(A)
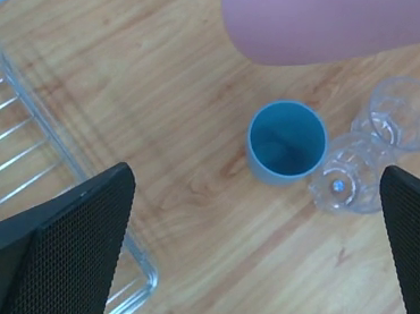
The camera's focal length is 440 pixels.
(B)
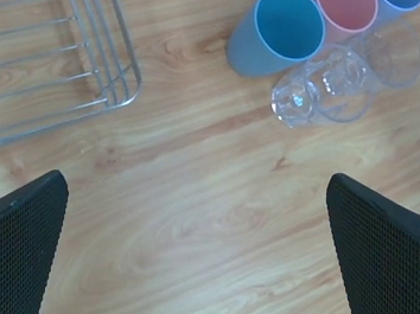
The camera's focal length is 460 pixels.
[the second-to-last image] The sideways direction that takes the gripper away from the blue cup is left.
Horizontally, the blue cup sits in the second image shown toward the right.
